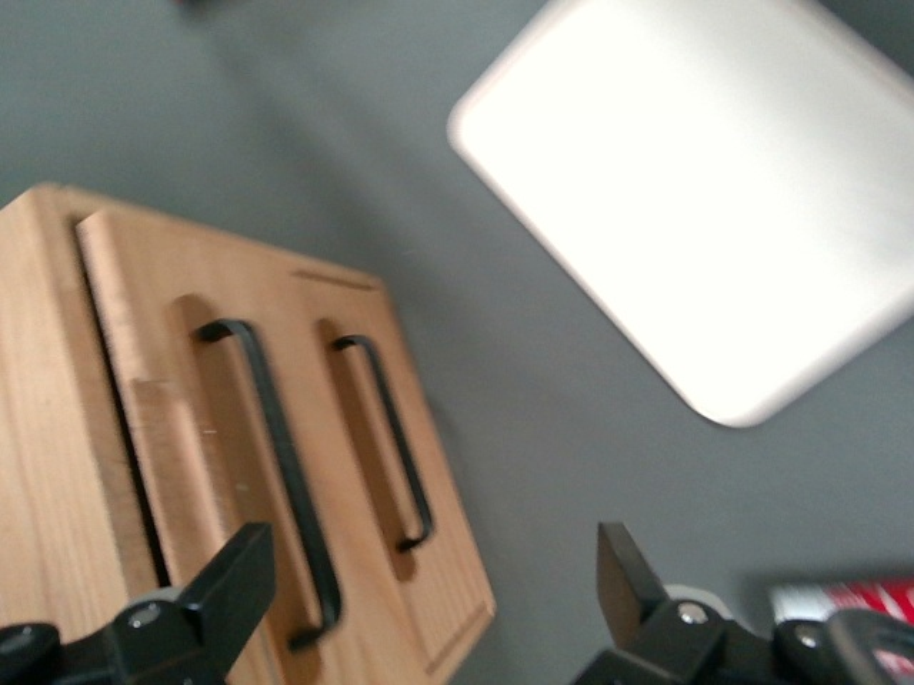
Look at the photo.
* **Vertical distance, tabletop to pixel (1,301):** 33.9cm
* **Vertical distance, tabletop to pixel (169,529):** 32.3cm
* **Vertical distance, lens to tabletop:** 49.9cm
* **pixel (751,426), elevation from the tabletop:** 0.0cm
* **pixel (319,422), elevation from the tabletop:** 18.6cm
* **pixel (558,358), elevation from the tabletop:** 0.0cm
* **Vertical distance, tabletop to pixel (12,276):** 33.9cm
